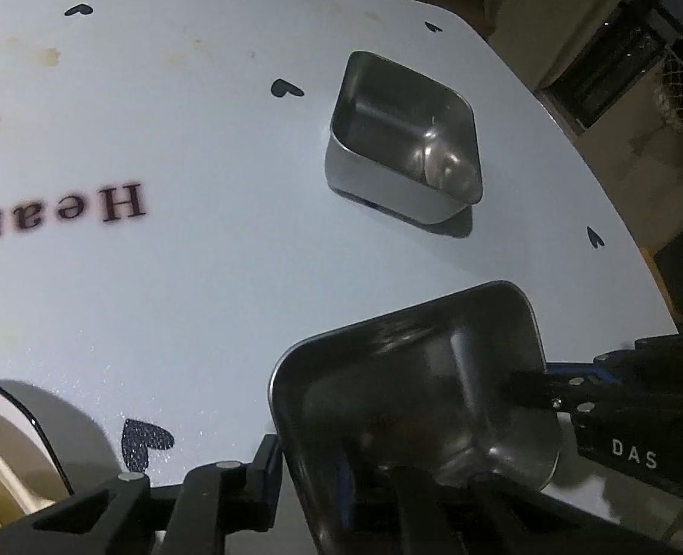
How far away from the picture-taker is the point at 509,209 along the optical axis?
1.174ft

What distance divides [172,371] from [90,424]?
4.7 cm

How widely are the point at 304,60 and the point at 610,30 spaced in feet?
8.62

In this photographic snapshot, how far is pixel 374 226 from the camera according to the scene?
0.946 ft

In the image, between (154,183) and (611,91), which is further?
(611,91)

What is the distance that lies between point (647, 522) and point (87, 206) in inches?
18.19

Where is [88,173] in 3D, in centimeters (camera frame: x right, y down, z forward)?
(-15.0, -6.8, 23.5)

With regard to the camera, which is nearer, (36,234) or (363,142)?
(36,234)

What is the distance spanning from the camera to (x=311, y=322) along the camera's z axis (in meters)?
0.24

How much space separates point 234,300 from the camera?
0.23 metres

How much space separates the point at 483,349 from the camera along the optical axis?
0.18 metres

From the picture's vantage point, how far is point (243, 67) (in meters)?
0.34

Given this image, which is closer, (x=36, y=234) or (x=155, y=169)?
(x=36, y=234)

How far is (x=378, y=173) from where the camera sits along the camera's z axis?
10.19 inches

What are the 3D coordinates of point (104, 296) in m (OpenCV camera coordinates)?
(-0.118, 0.006, 0.202)

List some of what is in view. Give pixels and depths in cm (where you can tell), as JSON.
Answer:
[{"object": "pale blue table", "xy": [194, 295], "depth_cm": 22.1}, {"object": "square steel bowl", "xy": [409, 384]}]

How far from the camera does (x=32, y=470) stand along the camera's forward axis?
0.389 ft

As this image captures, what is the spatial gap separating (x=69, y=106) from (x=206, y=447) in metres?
0.25
